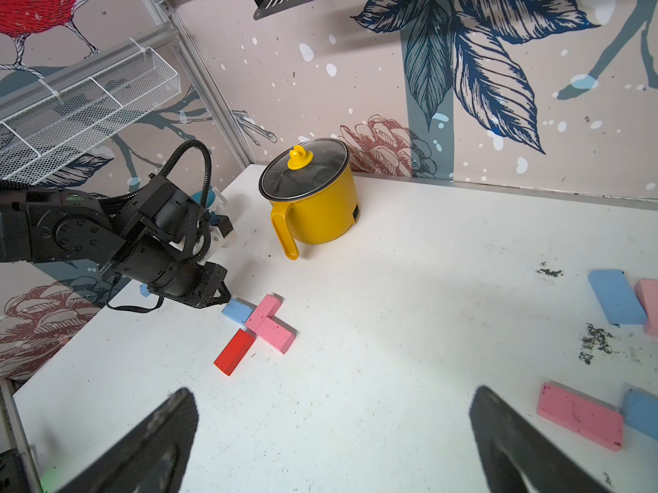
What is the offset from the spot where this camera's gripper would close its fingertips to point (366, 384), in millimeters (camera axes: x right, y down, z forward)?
(45, 114, 257)

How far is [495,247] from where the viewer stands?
415 mm

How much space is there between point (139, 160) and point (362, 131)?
54.7 centimetres

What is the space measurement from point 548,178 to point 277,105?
0.59 meters

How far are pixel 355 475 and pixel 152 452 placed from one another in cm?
29.7

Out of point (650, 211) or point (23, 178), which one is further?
point (23, 178)

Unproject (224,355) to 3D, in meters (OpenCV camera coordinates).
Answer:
(-0.161, 0.156, 0.431)

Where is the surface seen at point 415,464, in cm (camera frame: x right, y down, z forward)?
(9.0, 21.2, 28.9)

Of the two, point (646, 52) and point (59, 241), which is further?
point (646, 52)

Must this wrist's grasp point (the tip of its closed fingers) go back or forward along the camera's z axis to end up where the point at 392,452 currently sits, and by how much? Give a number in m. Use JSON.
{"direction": "forward", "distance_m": 0.206}

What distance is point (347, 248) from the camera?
51.0 cm

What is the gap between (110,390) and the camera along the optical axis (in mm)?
476

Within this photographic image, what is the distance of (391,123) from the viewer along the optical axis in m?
0.56

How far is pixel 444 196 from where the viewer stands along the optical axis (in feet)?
1.69

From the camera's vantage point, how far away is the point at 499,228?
43.4cm

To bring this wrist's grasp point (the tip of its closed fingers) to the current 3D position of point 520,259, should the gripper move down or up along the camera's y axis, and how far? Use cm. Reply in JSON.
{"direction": "up", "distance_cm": 3.3}

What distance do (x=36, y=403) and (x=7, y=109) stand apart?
1.583ft

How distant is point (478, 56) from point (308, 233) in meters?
0.37

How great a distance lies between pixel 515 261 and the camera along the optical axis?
1.290 ft

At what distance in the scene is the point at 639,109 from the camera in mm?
351

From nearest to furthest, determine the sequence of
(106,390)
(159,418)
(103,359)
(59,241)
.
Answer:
(159,418) < (59,241) < (106,390) < (103,359)

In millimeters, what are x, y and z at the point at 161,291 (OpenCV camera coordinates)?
(-234, 58, 390)

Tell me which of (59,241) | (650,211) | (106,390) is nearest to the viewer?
(59,241)

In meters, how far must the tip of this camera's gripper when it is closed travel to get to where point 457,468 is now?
0.27

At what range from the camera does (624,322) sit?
11.96 inches

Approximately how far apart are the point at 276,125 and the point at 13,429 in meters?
0.76

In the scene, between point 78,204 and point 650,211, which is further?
point 650,211
